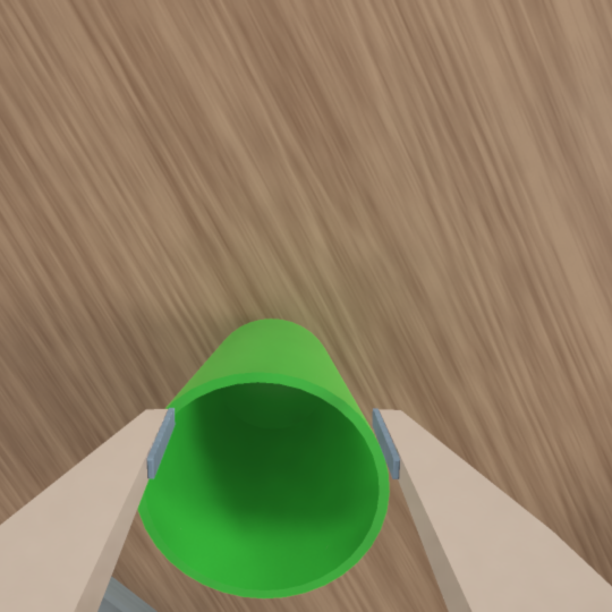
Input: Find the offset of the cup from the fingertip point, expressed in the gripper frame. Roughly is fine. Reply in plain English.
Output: That's 0 inches to the left, 2 inches down and 3 inches forward.
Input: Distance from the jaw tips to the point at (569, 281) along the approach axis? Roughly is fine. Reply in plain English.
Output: The point at (569, 281) is 4 inches ahead.
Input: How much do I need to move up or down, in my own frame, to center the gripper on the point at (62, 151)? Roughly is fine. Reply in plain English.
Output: Move 3 inches up.
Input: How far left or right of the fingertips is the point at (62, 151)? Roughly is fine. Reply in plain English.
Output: Best guess: 3 inches to the left.
